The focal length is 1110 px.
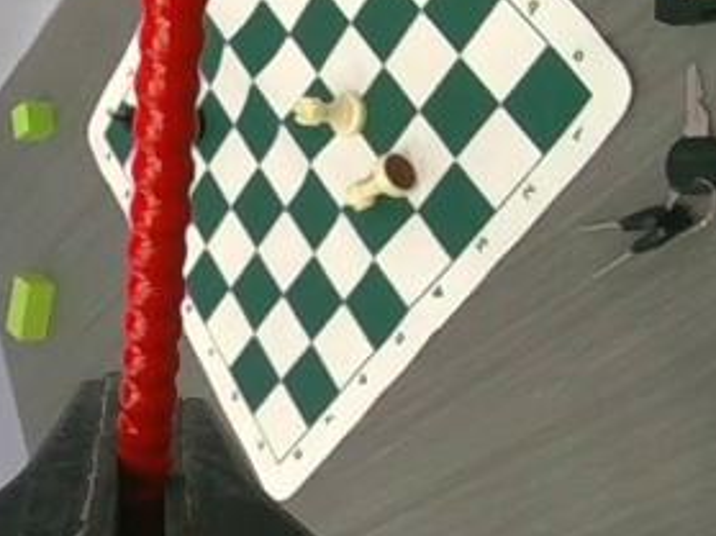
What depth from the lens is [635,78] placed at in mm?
509

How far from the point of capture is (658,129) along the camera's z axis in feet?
1.645

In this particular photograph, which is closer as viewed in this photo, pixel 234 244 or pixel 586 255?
pixel 586 255

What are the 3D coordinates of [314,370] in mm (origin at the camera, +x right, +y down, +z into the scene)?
(-28, 60, 656)

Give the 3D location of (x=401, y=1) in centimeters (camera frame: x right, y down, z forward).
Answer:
(2.0, -14.1, 60.4)

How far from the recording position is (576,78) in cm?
52.9

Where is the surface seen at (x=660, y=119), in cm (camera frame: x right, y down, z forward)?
(12.6, -6.3, 50.2)

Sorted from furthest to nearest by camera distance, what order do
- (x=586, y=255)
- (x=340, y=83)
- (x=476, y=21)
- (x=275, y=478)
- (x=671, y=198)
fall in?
(x=275, y=478) → (x=340, y=83) → (x=476, y=21) → (x=586, y=255) → (x=671, y=198)

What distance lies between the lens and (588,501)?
52.7cm

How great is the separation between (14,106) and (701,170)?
0.634 m

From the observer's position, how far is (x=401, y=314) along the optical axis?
23.87 inches

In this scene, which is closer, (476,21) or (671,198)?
(671,198)

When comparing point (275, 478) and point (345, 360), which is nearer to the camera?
point (345, 360)

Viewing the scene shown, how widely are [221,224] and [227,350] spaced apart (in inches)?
3.22

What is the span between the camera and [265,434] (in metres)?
0.691

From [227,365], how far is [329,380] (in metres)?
0.099

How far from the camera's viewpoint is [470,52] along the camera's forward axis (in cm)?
57.1

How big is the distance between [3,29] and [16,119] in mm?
86

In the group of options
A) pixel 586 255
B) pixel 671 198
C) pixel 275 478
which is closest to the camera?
pixel 671 198

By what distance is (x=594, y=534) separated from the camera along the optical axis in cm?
52.6

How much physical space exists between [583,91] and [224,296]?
284 millimetres

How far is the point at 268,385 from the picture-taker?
0.687m

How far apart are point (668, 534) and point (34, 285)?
0.548 m
